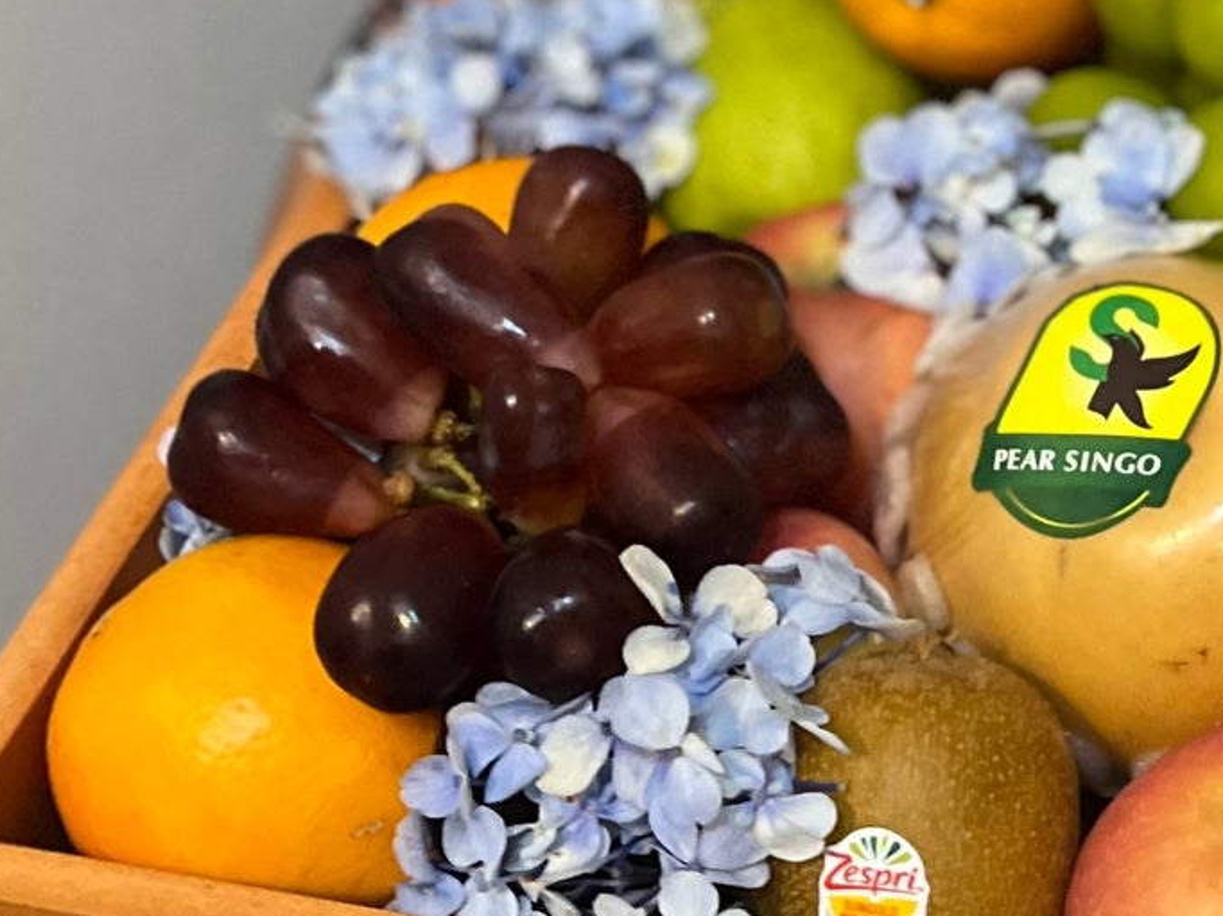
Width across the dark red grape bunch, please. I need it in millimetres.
Approximately 109 mm

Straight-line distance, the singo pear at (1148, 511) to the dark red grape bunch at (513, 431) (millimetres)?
Approximately 111 mm

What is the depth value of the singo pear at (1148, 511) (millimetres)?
Approximately 658 mm

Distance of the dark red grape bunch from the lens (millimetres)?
Approximately 641 mm

